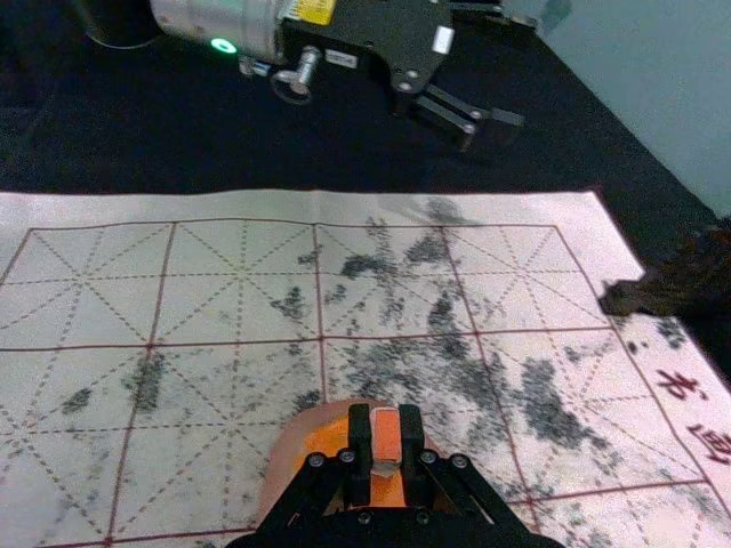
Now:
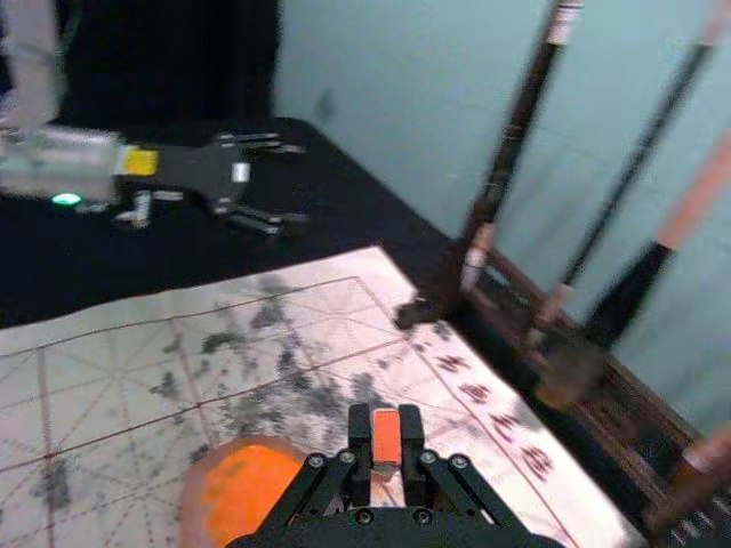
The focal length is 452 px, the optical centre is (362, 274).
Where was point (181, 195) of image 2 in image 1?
[355, 62]
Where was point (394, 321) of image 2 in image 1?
[600, 300]
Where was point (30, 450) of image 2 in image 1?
[135, 332]
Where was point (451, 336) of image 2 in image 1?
[686, 345]
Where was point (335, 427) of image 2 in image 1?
[487, 424]
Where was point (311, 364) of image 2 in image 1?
[472, 327]
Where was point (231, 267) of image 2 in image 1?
[398, 179]
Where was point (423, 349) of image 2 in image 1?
[637, 352]
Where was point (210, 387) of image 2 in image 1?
[340, 320]
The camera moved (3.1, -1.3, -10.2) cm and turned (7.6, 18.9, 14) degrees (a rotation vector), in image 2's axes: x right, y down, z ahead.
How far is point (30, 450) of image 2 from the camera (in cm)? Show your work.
In image 1: (135, 332)
Lens distortion: small
Without the rotation = (135, 332) rotated by (-7.6, -18.9, -14) degrees = (-74, 512)
Disparity in x = -74 - 30 = -104 px
Pixels from centre = -74 - 362 = -436 px
Depth = (focal length * move right - pixels from centre * move ahead) / disparity = (452 * 3.1 - (-436) * (-10.2)) / (-104) = (1401.2 - 4447.2) / (-104) = -3046 / (-104) = 29.3 cm
